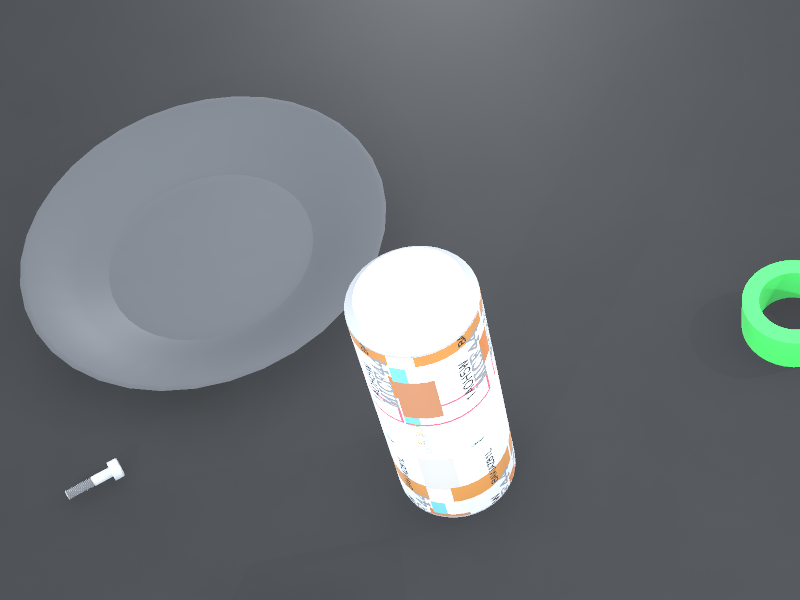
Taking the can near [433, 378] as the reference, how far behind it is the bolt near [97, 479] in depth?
0.128 m
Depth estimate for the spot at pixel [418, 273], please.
0.570 m
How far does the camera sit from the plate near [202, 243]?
0.774 m
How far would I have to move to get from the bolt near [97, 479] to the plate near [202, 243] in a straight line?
0.145 m
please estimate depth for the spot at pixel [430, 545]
0.650 m
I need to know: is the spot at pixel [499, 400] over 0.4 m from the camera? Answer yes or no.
Yes
